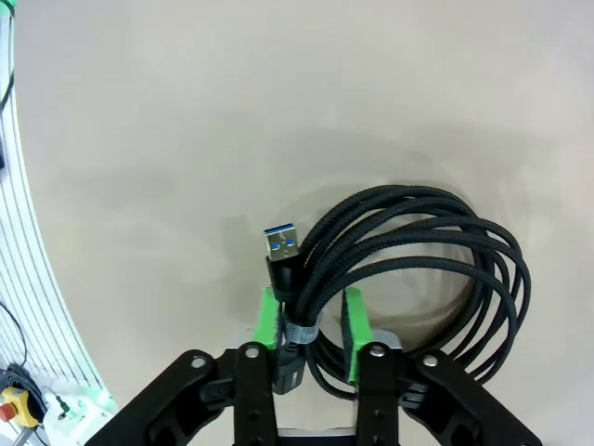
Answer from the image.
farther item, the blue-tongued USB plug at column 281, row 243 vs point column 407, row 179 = point column 407, row 179
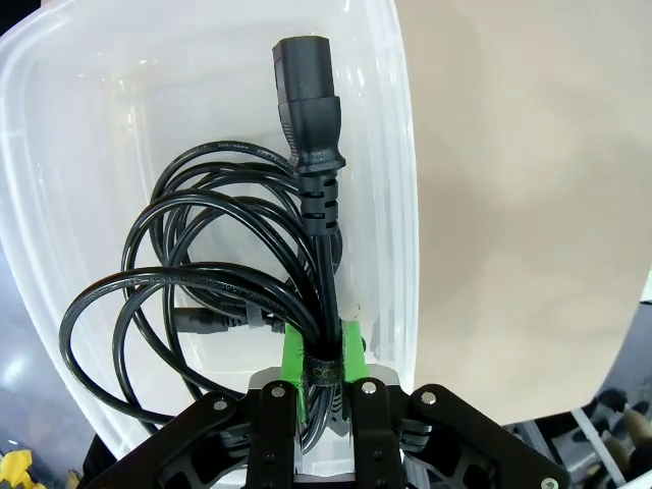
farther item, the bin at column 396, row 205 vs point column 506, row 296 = point column 506, row 296
